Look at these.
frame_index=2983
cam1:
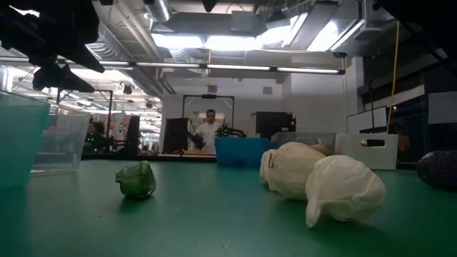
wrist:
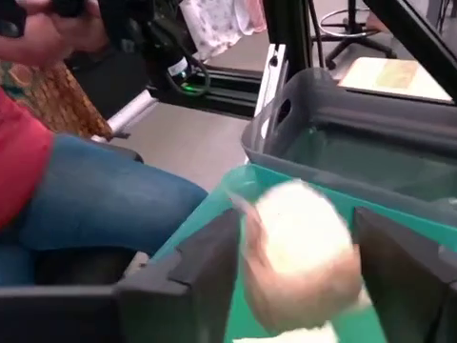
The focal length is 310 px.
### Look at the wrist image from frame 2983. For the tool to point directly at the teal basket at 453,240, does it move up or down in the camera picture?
Down

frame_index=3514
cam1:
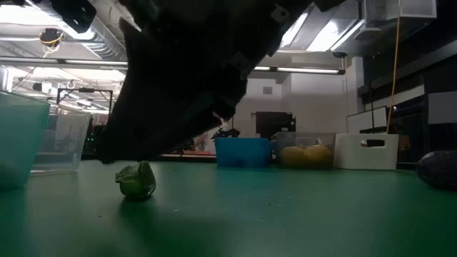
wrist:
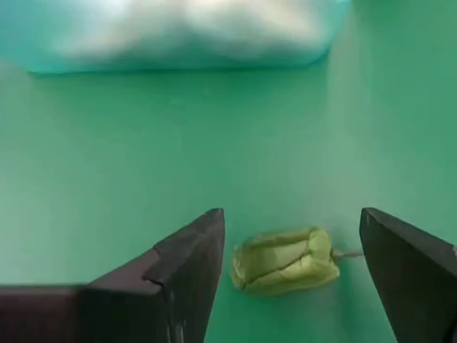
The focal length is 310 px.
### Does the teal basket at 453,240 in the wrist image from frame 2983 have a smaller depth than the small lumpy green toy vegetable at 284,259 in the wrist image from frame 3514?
No

